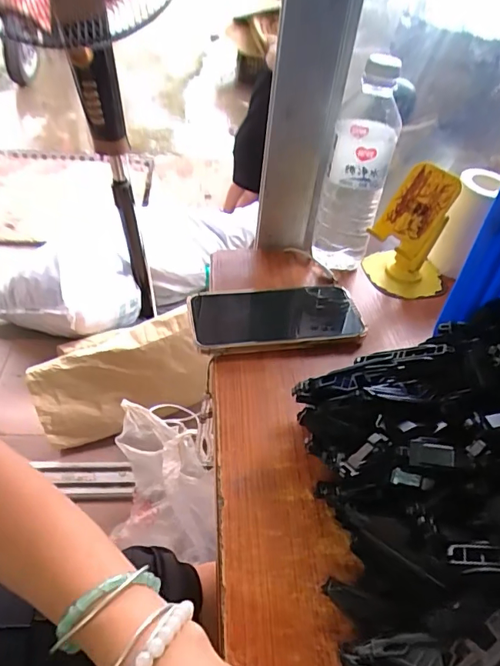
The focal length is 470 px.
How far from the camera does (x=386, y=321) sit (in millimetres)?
627

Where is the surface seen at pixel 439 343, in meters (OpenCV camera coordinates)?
(0.153, 0.008, 0.383)

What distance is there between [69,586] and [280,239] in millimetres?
453

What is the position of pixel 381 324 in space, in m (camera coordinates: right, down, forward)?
(0.176, -0.012, 0.631)

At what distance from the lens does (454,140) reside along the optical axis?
629 mm

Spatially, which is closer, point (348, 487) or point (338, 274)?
point (348, 487)

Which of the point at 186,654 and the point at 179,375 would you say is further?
the point at 179,375

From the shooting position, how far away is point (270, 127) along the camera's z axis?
1.803 ft

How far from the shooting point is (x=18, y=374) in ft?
3.785

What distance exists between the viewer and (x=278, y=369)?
437 mm

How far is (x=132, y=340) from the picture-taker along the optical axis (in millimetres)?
969

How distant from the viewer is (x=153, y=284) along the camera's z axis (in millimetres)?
1299

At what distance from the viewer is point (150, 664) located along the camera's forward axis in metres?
0.215

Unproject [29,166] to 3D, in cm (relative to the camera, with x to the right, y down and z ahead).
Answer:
(-95.3, -72.0, 204.9)

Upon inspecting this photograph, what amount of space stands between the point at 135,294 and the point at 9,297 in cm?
31.8

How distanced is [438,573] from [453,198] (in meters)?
0.356

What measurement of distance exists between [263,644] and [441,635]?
98 millimetres

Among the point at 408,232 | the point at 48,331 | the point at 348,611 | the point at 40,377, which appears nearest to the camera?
the point at 348,611

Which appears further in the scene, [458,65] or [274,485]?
[458,65]

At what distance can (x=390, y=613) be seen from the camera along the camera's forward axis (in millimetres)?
276

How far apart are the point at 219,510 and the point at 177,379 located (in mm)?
699

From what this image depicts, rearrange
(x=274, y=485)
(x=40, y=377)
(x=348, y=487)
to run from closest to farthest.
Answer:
(x=348, y=487) → (x=274, y=485) → (x=40, y=377)

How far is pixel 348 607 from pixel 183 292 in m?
1.109
